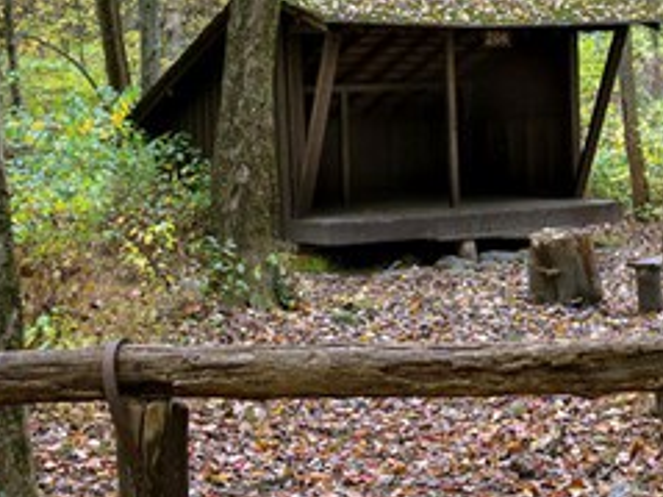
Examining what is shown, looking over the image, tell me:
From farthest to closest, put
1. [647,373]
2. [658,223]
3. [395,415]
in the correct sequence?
[658,223] > [395,415] > [647,373]

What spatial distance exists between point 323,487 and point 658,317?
15.6 feet

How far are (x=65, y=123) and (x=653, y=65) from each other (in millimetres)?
24532

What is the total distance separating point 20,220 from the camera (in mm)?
10326

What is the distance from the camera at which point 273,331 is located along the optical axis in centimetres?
1070

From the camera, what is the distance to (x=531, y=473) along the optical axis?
7.03 meters

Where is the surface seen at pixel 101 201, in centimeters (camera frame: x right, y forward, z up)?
(-223, 1175, 47)

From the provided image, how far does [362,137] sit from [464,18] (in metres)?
3.89

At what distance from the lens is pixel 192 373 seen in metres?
3.64

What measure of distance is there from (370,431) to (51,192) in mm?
3733

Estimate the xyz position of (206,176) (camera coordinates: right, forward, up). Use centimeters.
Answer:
(-156, 1508, 93)

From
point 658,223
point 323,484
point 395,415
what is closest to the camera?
point 323,484

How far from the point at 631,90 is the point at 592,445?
11.1 m

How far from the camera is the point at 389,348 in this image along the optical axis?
363 centimetres

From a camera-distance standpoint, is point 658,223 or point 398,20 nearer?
point 398,20

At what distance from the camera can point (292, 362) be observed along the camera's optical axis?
3637mm

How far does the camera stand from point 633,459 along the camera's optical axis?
272 inches

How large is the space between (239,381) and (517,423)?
4.70 meters

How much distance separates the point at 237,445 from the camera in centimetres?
801

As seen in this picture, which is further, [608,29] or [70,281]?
[608,29]

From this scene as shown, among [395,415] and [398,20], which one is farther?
[398,20]

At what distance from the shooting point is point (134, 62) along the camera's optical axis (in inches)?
1160

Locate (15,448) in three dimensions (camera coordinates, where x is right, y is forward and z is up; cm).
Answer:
(-166, 644, -107)
